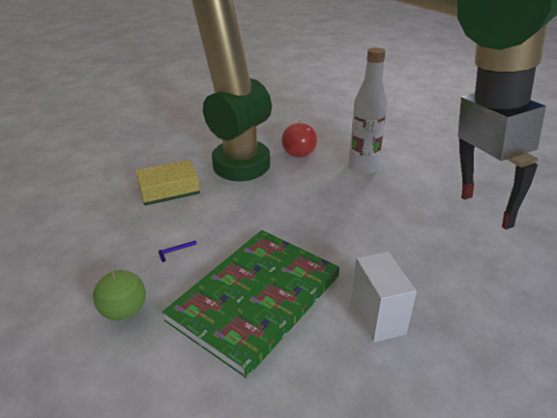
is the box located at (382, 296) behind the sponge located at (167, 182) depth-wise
No

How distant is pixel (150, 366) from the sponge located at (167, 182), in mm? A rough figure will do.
354

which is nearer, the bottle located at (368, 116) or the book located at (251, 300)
book

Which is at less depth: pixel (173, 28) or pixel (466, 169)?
pixel (466, 169)

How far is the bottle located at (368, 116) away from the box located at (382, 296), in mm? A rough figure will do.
400

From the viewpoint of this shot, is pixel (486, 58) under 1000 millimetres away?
Yes

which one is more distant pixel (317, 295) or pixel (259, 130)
pixel (259, 130)

